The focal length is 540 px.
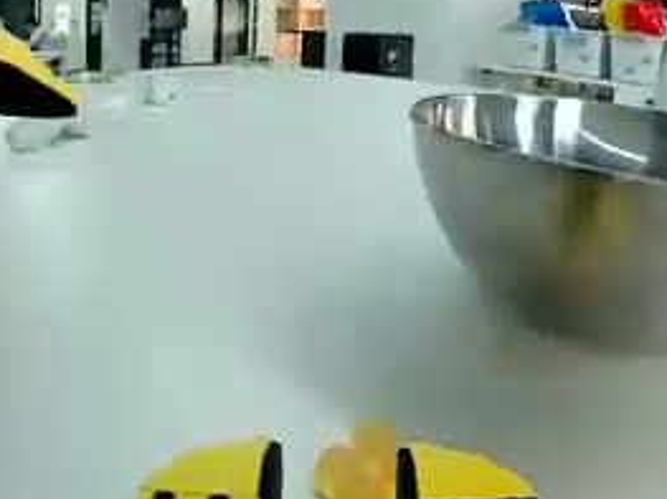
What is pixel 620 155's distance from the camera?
0.820 ft

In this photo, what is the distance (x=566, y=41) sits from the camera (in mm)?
2280

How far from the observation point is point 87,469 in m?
0.144

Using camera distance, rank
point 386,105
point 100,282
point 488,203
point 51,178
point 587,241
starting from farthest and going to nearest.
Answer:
point 386,105 > point 51,178 > point 100,282 > point 488,203 > point 587,241

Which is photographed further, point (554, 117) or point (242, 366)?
point (554, 117)

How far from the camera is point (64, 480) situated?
0.452ft

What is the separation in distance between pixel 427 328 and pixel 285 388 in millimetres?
74

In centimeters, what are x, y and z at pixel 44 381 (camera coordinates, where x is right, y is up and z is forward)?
(-11.1, -5.4, 18.1)

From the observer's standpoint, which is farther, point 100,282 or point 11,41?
point 100,282

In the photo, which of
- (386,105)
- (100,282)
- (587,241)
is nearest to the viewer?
(587,241)

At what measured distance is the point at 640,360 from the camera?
0.660ft

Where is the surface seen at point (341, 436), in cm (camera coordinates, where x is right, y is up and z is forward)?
(0.2, -6.2, 16.9)

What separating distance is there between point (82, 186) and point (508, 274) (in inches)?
14.41

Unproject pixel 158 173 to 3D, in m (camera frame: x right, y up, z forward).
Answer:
(-0.155, 0.065, 0.452)

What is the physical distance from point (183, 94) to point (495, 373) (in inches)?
36.36

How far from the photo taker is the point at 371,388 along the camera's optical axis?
0.194 metres

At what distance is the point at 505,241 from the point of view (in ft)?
0.502

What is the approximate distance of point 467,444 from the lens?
0.164 m

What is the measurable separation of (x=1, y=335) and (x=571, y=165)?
23.0 cm

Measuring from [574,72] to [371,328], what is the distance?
251.7 centimetres

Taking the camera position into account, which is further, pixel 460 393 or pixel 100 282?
pixel 100 282

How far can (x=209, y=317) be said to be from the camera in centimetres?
23.6
